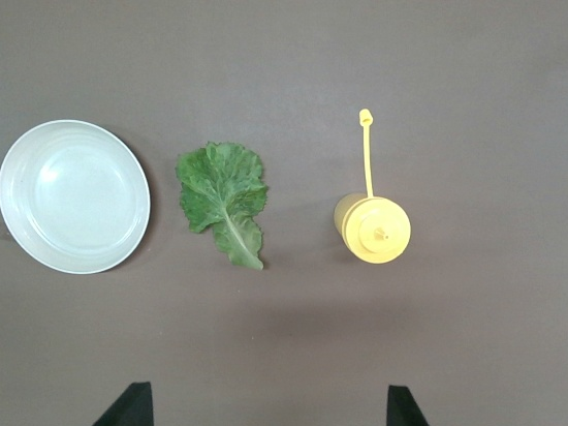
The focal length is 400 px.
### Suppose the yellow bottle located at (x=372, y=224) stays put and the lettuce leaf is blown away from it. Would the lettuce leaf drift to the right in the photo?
No

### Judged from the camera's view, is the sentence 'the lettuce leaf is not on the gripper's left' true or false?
False

